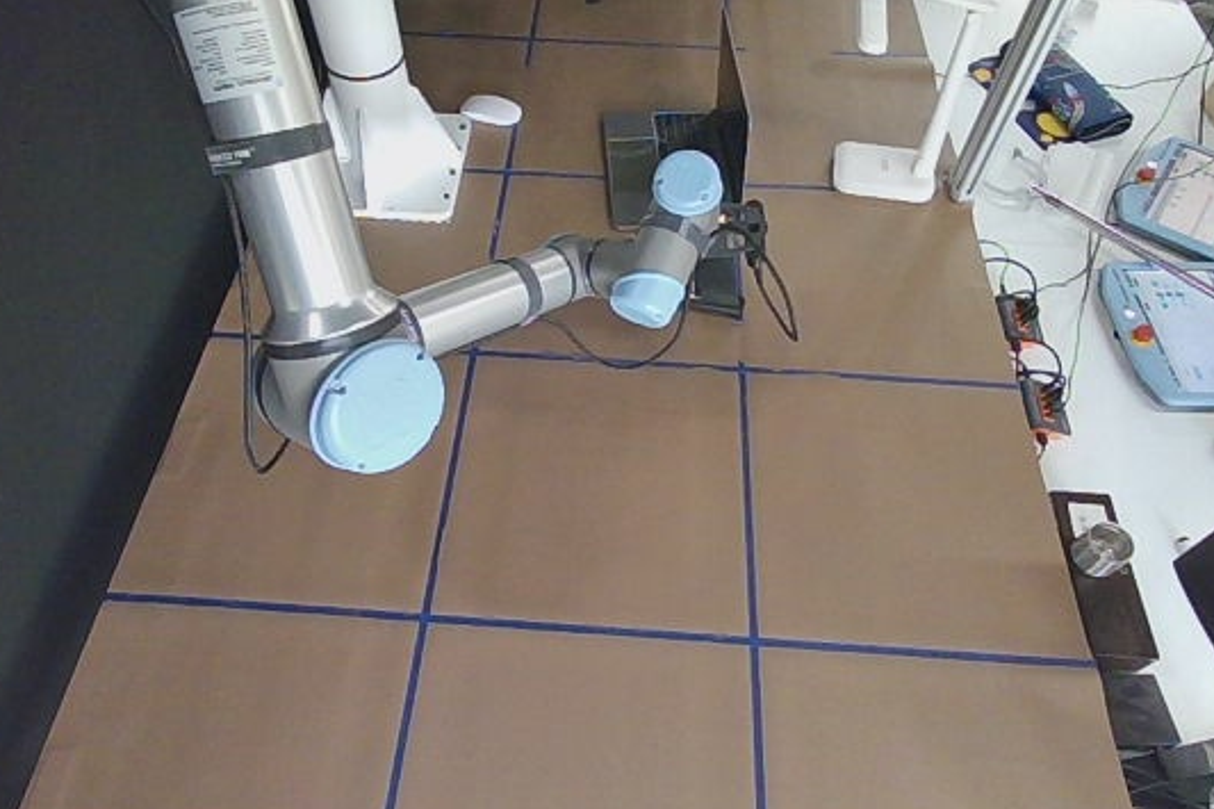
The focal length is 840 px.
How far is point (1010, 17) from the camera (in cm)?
122.3
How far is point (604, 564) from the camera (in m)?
1.06
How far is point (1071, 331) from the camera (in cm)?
139.8
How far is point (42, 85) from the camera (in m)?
0.96
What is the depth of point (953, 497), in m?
1.11
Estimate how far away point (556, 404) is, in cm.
119.7
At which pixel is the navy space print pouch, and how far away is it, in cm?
(1060, 105), 172.4 cm
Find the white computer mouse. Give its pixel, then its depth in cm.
(497, 110), 154.7 cm
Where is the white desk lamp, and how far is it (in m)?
(864, 172), 1.451 m
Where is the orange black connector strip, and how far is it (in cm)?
(1046, 399), 128.3 cm
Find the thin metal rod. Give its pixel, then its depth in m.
(1128, 238), 1.508 m
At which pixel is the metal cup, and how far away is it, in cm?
(1105, 548), 108.9 cm
